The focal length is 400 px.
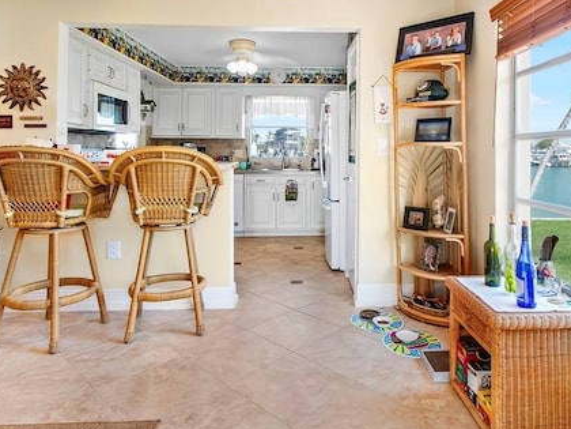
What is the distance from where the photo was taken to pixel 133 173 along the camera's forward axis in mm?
2363

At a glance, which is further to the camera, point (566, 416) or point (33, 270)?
point (33, 270)

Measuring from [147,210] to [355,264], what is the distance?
1.59 metres

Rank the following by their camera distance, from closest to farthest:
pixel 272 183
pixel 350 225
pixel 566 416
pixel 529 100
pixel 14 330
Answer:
pixel 566 416
pixel 529 100
pixel 14 330
pixel 350 225
pixel 272 183

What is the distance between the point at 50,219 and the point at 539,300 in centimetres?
252

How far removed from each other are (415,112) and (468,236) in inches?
39.9

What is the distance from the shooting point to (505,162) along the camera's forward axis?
227 centimetres

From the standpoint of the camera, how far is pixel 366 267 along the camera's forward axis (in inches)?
120

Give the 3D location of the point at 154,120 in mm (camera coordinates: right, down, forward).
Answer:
(-1896, -1386, 5916)

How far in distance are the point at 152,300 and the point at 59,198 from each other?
796 mm

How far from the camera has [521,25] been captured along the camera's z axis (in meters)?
1.89

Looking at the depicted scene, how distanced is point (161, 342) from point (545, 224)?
2305 mm

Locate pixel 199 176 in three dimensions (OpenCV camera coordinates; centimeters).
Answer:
(-56, -26, 267)

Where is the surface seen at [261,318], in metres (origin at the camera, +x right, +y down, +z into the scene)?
(-0.16, 0.72, 2.85)

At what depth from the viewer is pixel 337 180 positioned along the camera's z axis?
3.89m

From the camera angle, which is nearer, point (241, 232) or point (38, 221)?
point (38, 221)

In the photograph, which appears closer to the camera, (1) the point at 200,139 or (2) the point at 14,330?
(2) the point at 14,330

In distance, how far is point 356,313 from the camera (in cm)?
290

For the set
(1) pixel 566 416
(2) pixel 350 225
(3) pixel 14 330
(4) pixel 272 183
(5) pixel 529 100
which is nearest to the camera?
(1) pixel 566 416

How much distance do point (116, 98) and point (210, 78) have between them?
1924 mm

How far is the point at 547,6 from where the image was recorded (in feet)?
5.49

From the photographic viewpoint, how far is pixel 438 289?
2.96 m

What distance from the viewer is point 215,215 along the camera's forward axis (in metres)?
3.05
